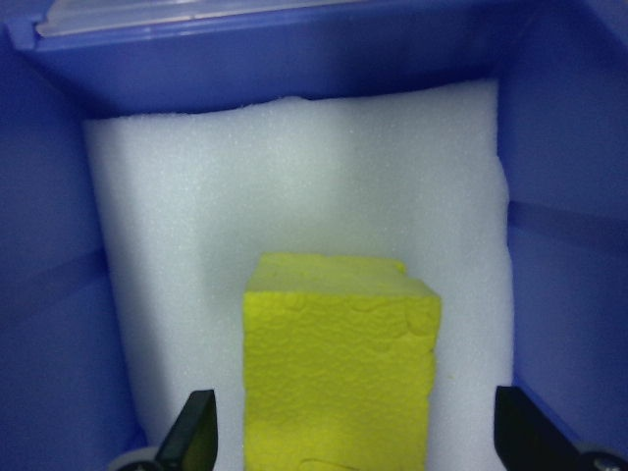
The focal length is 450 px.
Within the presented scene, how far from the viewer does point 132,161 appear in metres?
0.186

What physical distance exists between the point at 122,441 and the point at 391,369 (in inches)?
4.78

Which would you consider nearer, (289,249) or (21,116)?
(21,116)

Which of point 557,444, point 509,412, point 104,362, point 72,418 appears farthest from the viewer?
point 104,362

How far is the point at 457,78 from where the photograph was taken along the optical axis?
185 millimetres

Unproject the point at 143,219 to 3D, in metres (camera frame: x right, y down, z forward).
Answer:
(-0.073, -0.007, 0.189)

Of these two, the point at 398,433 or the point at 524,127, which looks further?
the point at 524,127

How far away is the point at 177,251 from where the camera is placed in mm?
192

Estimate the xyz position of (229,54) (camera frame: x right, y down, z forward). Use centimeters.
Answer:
(-3.1, -6.3, 15.6)

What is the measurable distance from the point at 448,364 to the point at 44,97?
19.3cm

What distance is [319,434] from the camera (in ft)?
0.459

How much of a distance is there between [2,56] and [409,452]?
0.579 feet

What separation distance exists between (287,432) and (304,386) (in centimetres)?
1.6

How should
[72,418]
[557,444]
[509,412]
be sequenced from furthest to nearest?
[72,418] → [509,412] → [557,444]

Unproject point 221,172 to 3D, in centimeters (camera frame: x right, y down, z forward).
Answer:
(-4.0, -2.6, 18.8)

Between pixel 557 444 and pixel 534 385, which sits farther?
pixel 534 385

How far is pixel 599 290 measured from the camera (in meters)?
0.146

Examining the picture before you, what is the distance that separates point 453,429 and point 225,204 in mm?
145

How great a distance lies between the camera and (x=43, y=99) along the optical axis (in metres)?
0.158

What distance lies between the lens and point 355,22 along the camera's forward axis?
148 millimetres

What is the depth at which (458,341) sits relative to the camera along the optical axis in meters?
0.204

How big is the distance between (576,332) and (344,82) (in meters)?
0.126

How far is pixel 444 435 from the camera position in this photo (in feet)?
0.686
